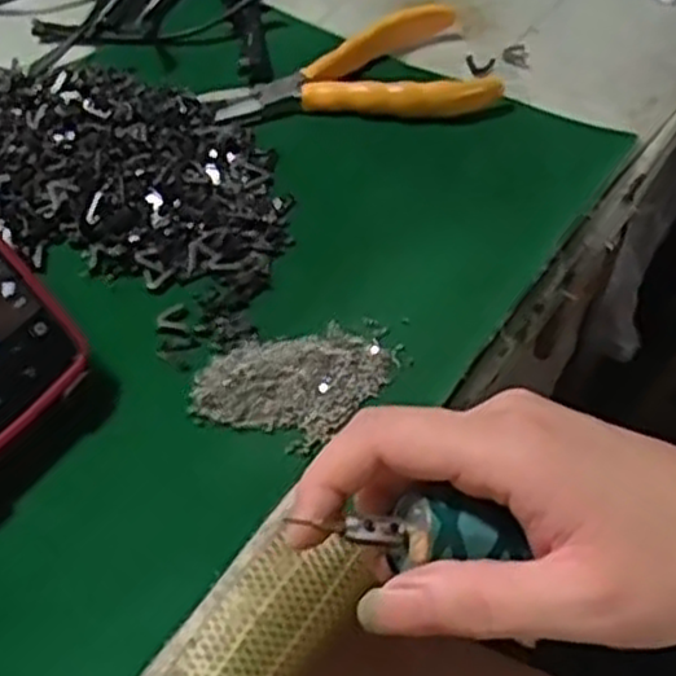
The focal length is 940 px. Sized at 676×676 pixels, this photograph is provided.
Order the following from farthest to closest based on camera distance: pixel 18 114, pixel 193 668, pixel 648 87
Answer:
pixel 648 87 > pixel 18 114 > pixel 193 668

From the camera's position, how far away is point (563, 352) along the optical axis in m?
0.838

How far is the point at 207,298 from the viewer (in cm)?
38.6

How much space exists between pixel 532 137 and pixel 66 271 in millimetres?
223

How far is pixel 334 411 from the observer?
1.142ft

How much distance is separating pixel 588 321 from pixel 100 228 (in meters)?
0.592

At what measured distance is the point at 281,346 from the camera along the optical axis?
1.183 ft

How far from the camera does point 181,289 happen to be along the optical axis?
1.277 feet

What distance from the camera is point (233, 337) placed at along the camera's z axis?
14.58 inches

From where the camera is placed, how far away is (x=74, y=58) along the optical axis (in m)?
0.505

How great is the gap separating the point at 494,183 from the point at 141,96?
0.169 metres

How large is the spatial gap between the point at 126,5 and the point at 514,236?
0.884 feet

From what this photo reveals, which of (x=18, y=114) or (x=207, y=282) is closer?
(x=207, y=282)

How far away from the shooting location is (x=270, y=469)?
33.5cm

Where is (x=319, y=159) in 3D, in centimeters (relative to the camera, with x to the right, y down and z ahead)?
(-0.9, -8.4, 44.0)

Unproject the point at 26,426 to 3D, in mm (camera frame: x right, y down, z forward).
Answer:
(-110, 31, 329)

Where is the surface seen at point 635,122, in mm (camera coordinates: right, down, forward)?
(146, -106, 464)

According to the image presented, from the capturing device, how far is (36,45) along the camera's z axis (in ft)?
1.654

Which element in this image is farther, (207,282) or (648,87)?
(648,87)

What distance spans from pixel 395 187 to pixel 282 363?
116 mm

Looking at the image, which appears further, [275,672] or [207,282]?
[207,282]

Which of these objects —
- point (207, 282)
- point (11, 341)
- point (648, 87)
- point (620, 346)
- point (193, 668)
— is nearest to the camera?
point (193, 668)

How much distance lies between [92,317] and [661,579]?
23.7cm
